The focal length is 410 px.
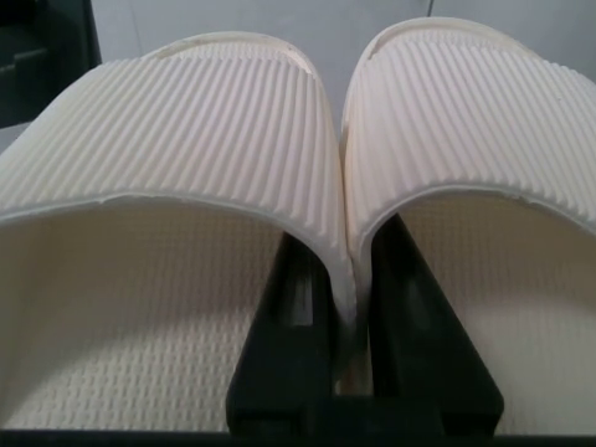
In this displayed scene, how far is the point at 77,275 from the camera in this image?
122 millimetres

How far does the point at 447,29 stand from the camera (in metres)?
0.166

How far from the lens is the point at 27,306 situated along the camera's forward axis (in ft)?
0.408

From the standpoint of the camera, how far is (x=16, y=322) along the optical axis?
121 millimetres

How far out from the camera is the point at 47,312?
0.399ft
